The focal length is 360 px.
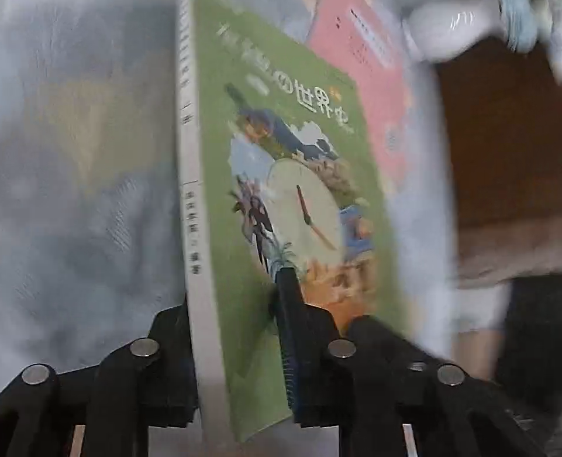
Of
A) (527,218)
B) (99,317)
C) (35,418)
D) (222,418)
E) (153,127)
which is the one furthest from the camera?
(527,218)

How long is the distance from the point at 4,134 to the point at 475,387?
0.168 meters

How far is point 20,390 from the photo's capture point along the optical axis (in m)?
0.059

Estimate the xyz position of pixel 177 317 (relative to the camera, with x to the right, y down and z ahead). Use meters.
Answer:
(-0.030, 0.027, 0.103)

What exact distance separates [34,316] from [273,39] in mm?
196

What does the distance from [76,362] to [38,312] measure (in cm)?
2.5

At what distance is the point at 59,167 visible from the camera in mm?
119

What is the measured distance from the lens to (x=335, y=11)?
304 millimetres

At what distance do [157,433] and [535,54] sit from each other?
2.219ft

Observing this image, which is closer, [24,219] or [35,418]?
[35,418]

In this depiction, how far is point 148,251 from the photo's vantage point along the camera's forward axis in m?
0.147

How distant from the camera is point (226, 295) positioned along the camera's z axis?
114 millimetres

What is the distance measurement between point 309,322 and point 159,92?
0.406 ft

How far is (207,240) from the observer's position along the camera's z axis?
11.2 cm

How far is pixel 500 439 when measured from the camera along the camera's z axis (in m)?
0.056

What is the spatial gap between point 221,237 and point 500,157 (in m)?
0.519

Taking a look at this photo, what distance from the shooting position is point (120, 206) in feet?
0.455

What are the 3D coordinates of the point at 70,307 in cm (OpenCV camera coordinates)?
(-7.9, 3.2, 11.9)

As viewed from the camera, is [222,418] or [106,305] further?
[106,305]

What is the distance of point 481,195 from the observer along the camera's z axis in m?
0.495

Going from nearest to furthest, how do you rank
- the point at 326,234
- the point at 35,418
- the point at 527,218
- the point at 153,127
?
the point at 35,418 → the point at 153,127 → the point at 326,234 → the point at 527,218

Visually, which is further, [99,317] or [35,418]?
[99,317]

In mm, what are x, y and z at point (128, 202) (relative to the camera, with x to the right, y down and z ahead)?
(-64, -10, 142)
